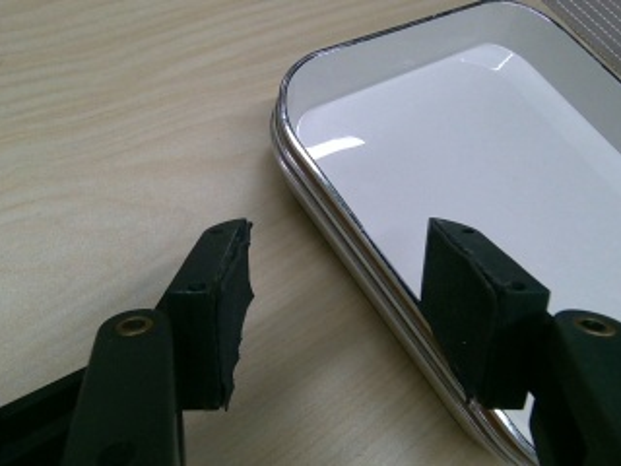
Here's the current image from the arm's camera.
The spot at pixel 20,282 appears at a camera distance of 0.113 m.
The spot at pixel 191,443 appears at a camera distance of 0.108 m.
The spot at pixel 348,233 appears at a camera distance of 0.117 m.
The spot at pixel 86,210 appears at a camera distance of 0.128 m.
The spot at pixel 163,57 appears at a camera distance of 0.165 m.
